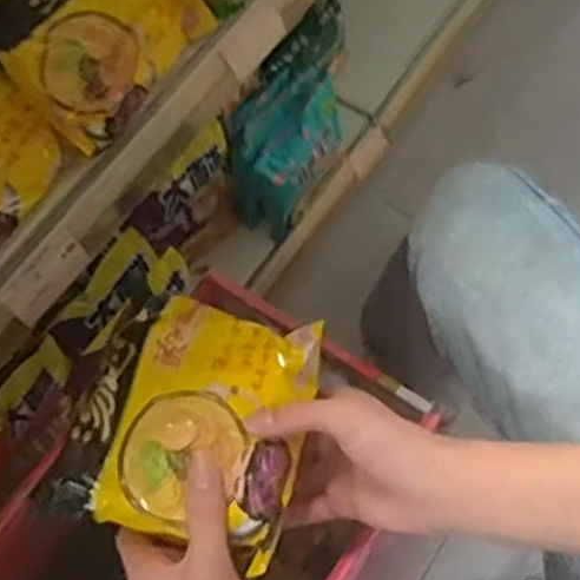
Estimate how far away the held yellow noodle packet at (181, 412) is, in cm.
49.8
